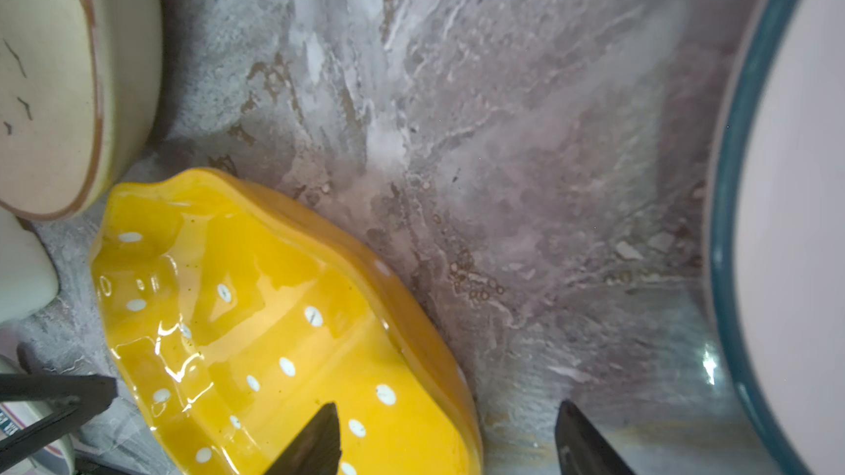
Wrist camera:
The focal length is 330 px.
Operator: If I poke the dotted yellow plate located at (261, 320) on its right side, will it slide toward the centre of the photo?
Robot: no
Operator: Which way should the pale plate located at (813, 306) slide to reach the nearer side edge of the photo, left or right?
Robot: right
